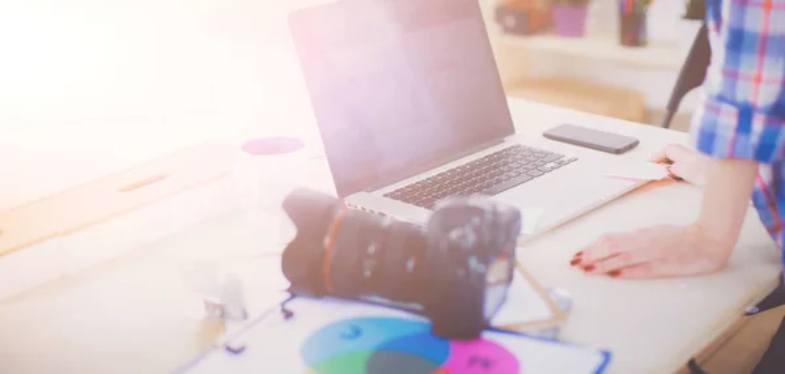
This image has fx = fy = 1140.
Looking at this photo, what's the depth of the black smartphone at [592, 139]? (Unit: m) No need to be exact. Answer in JSON.
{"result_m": 1.5}
Pixel [580, 220] or pixel [479, 314], which one's closer? Answer in JSON.
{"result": "pixel [479, 314]"}
i need the depth for the white cup at [270, 182]
(Unit: m) No need to be exact. Answer in JSON.
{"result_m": 1.3}
Depth of the laptop keyboard at [483, 175] from the viewer? (Unit: m) No need to be exact. Answer in JSON.
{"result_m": 1.4}
